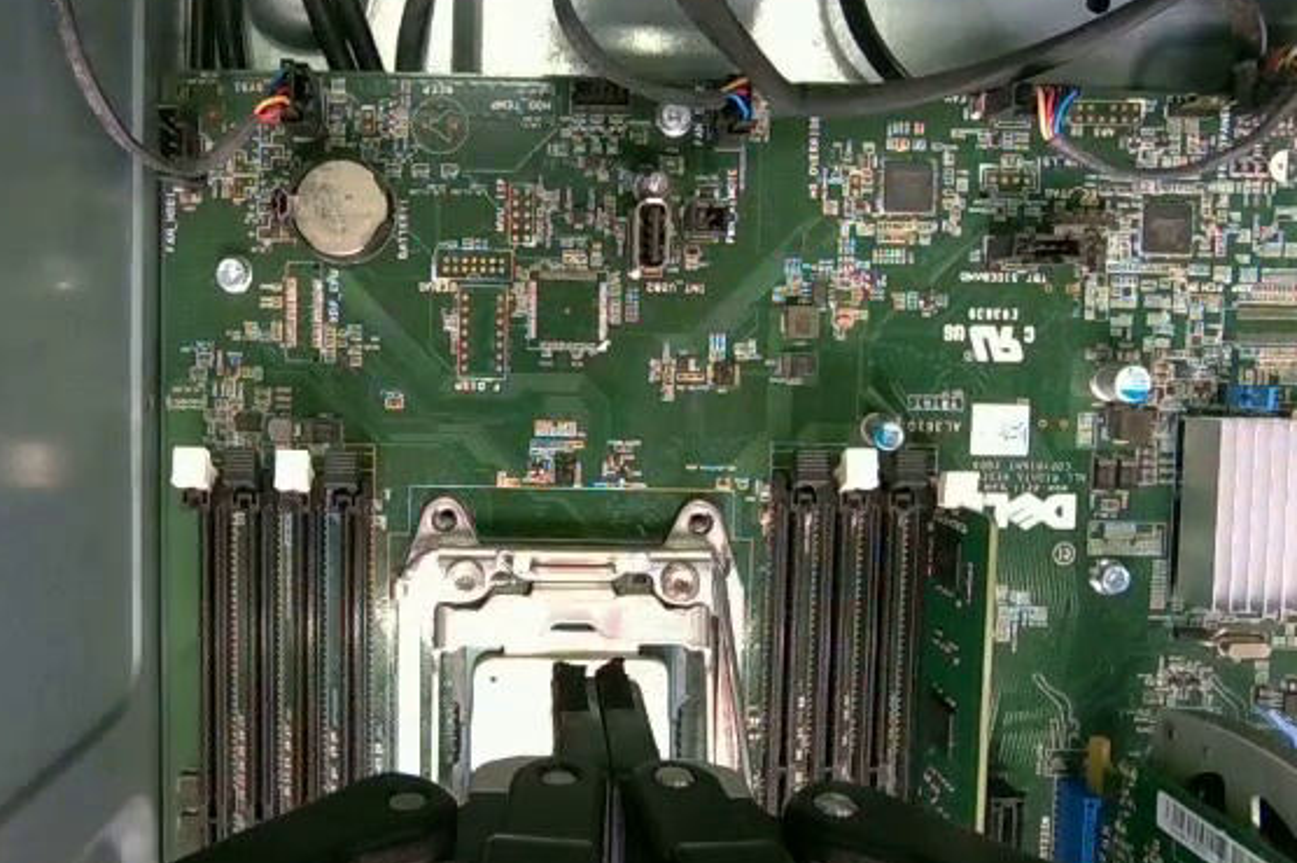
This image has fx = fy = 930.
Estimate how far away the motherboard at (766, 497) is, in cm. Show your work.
Real span ≈ 23.6 cm
Edge pixels: (164, 470), (1280, 521)
Span in the image = √((1280 - 164)² + (521 - 470)²) = 1117 px
Distance = focal length × real span / span in the image = 930 × 23.6 / 1117 = 19.6 cm
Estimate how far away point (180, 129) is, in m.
0.197
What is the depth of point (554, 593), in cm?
20.0
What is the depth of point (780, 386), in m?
0.205
